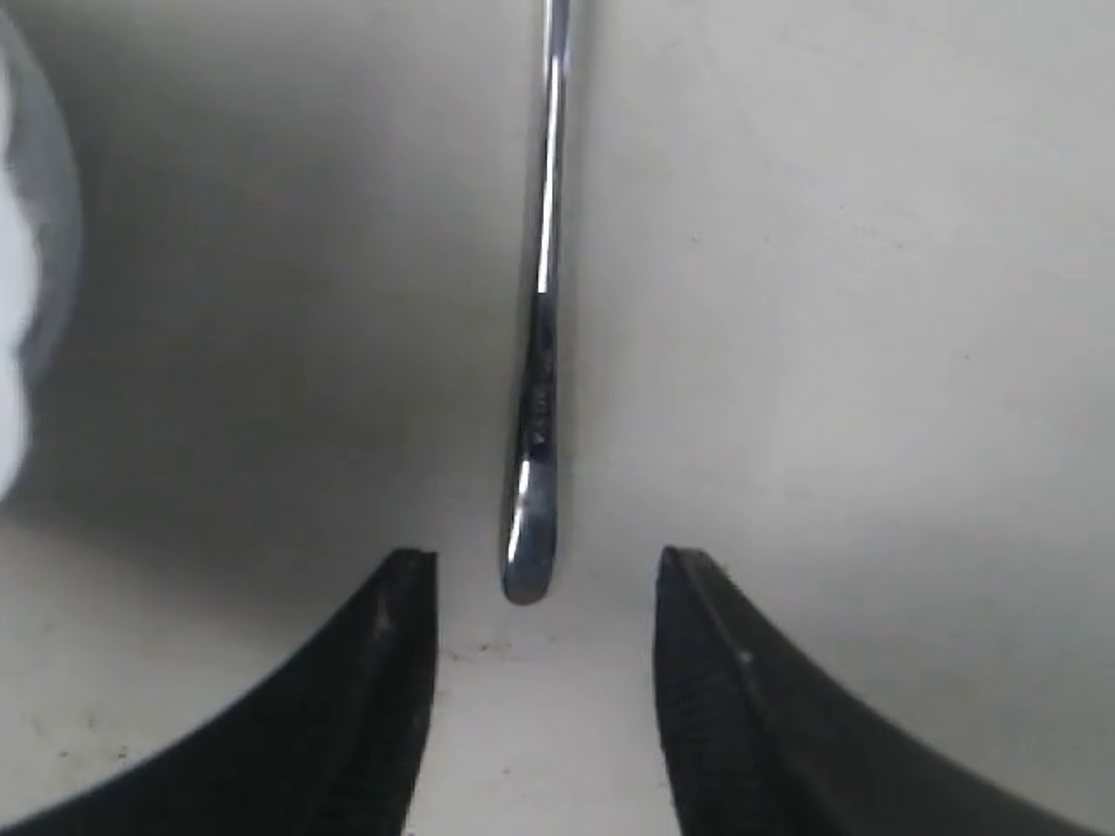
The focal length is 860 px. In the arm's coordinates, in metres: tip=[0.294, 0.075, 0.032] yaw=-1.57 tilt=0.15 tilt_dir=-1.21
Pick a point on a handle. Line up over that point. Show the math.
Handle: at (539, 350)
Where the gripper would land: (514, 476)
Gap right in the image: about 0.004 m
Gap up in the image: about 0.024 m
Image right, in the arm's axes = (cos(yaw), sin(yaw)) = (cos(-1.57), sin(-1.57)) = (0.001, -1.000)
Image up, in the arm's axes = (-sin(yaw), cos(yaw)) = (1.000, 0.001)
Move = gap right * image right + gap up * image up = 0.004 * (0.001, -1.000) + 0.024 * (1.000, 0.001) = (0.024, -0.004) m
New position = tip + move = (0.294, 0.075) + (0.024, -0.004) = (0.318, 0.071) m
Distance to move = sqrt(0.024^2 + (-0.004)^2) = 0.024 m
Lined up before moving (within 0.02 m)? 0.024 >= 0.02, so no
